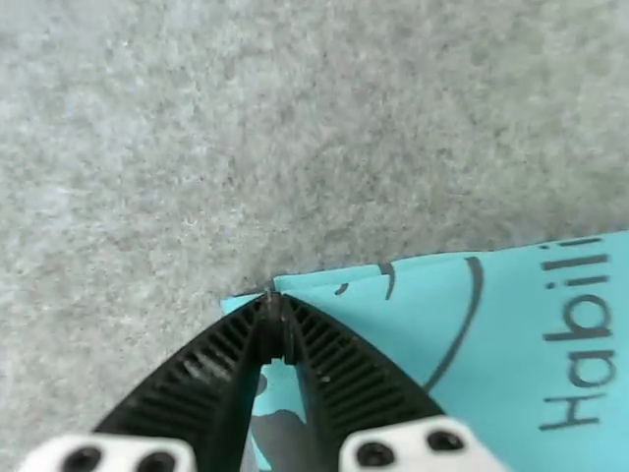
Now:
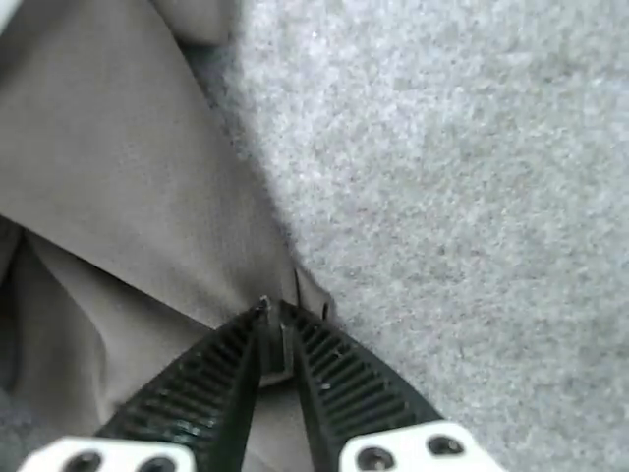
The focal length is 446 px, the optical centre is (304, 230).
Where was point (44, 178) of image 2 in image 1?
out of view
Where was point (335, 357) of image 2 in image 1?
on the gripper
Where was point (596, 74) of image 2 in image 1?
out of view
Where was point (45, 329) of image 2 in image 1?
out of view
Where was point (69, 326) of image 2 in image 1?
out of view
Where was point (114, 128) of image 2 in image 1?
out of view
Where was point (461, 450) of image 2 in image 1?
on the gripper
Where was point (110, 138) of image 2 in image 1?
out of view
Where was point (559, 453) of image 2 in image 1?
out of view
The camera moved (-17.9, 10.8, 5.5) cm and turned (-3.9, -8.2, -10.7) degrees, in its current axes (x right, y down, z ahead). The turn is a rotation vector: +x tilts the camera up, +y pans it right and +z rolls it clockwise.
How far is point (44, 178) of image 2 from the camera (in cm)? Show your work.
In image 1: out of view, so can't triangulate
Depth ≈ 10.6 cm
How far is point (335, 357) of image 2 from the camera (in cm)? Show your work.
In image 1: it moves with the camera, so can't triangulate
Depth ≈ 9.8 cm
